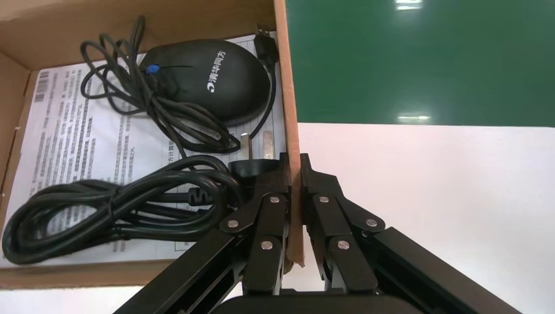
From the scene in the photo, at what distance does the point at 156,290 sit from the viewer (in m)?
0.074

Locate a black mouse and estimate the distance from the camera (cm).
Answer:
[209,79], 19.4 cm

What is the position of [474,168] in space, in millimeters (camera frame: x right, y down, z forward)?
(236, 10, 343)

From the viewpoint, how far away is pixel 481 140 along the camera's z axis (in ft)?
1.149

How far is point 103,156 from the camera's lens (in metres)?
0.224

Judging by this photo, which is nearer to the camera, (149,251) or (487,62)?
(149,251)

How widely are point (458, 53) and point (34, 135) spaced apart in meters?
0.494

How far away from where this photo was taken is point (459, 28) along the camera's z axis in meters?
0.398

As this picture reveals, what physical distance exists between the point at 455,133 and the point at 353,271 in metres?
0.354

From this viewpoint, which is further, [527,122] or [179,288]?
[527,122]

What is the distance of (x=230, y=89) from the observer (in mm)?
194

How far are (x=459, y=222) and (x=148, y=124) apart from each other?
1.134 feet

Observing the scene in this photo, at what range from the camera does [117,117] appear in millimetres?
232

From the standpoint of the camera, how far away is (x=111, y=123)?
0.231m

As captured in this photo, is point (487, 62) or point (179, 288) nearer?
point (179, 288)

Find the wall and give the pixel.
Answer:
(288, 92)

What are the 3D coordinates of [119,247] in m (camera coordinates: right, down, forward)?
(-0.111, 0.061, 0.197)

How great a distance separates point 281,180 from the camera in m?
0.132

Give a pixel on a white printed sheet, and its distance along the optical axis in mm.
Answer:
[72,131], 236 mm

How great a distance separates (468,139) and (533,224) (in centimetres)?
11.5
